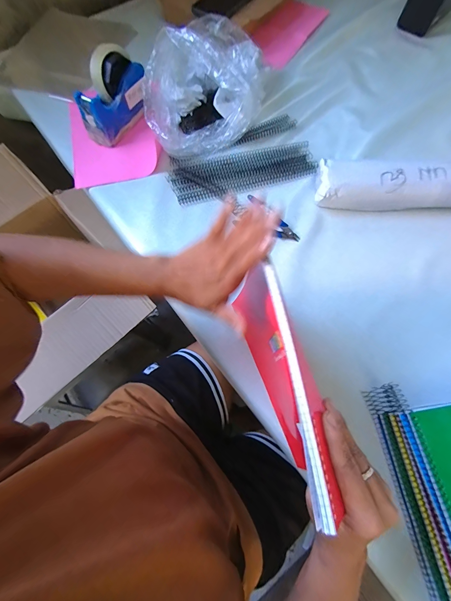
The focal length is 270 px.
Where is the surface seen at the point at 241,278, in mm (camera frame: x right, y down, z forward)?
(17, -24, 285)

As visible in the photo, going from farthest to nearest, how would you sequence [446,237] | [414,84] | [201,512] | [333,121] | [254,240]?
[414,84], [333,121], [446,237], [201,512], [254,240]

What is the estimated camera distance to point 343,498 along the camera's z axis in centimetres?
21.1

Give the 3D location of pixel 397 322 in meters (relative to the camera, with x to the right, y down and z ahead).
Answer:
(0.278, 0.035, 0.434)

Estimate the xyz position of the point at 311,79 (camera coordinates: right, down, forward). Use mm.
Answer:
(196, -503, 613)

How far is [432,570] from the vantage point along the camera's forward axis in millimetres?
310

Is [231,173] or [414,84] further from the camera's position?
[414,84]

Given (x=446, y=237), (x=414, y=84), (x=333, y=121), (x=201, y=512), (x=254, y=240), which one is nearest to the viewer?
(x=254, y=240)

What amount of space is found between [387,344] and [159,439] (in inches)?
14.27

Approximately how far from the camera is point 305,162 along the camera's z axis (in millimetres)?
540

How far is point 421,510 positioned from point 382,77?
33.62 inches

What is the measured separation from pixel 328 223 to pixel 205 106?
1.189 feet

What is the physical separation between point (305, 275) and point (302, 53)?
0.591 metres

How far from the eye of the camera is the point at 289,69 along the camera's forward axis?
0.616 meters

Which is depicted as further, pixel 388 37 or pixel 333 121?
pixel 388 37

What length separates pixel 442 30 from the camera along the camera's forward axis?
68.8 cm

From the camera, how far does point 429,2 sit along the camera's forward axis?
63.4cm

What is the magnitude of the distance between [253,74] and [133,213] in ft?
1.195

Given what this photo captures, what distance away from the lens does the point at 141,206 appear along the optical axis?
51.0 centimetres

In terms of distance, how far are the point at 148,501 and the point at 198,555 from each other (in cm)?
6.7

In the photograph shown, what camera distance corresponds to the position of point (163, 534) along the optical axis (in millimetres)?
230

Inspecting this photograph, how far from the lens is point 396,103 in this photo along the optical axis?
0.619 metres

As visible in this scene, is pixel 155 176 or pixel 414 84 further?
pixel 414 84
